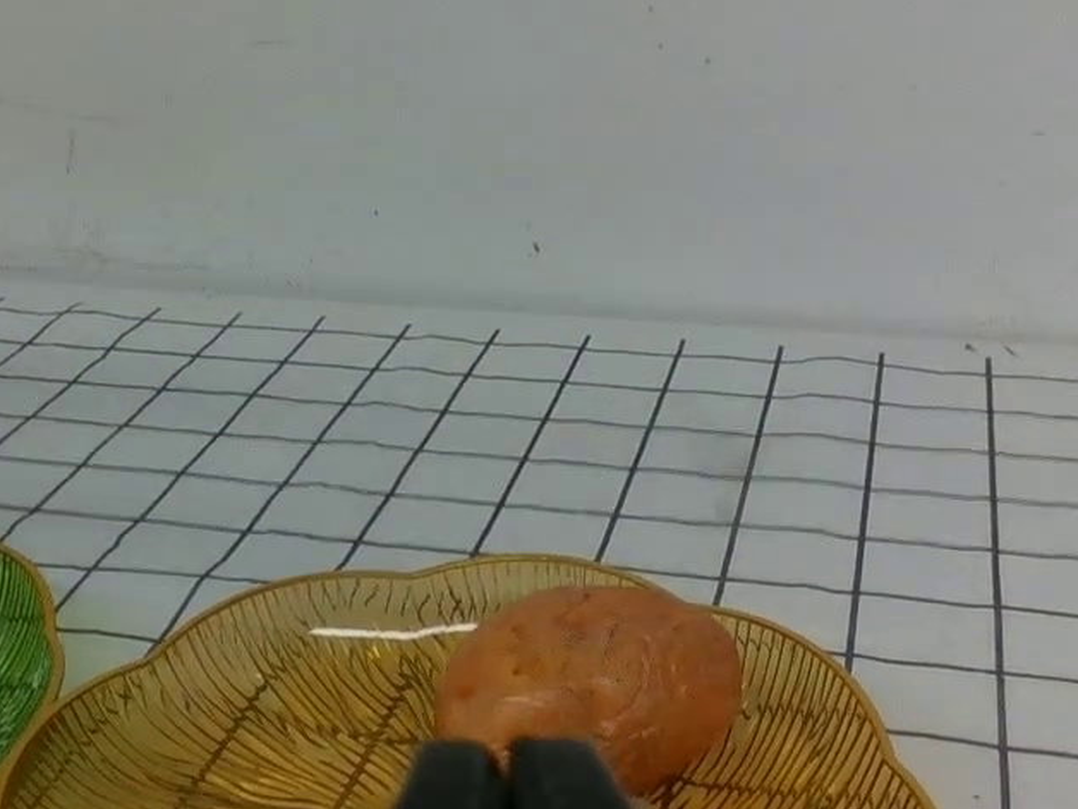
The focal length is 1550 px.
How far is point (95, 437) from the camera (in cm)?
72.5
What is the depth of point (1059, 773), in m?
0.472
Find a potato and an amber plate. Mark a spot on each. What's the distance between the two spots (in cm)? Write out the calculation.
Potato: pixel (594, 662), depth ≈ 43.6 cm
Amber plate: pixel (196, 790), depth ≈ 47.5 cm
Offset across the image ≈ 12.6 cm
Depth offset = 47.5 - 43.6 = 3.9 cm
Total distance = √(offset across the image² + depth offset²) = √(12.6² + 3.9²) = 13.2 cm
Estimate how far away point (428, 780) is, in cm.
10.7
